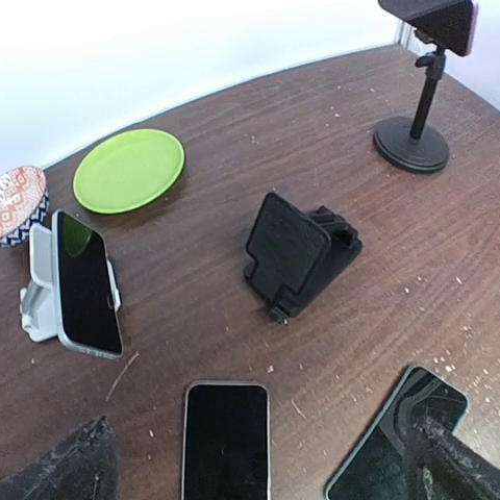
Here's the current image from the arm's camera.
Prompt: To keep the grey-blue phone at pixel 370,474 from colliding with the purple phone at pixel 447,21, which sideways direction in the image should it not be moved, left or right?
Response: right

Prompt: To centre the grey-blue phone at pixel 370,474 in view, should the wrist camera pan left or right?
Response: right

Prompt: Because of the purple phone at pixel 447,21, which side of the frame is the risky lane, left or right?
Response: right

Prompt: Pushed sideways the short way to the frame's border, which border does the white stand at pixel 36,297 hit, left or right?
Response: left

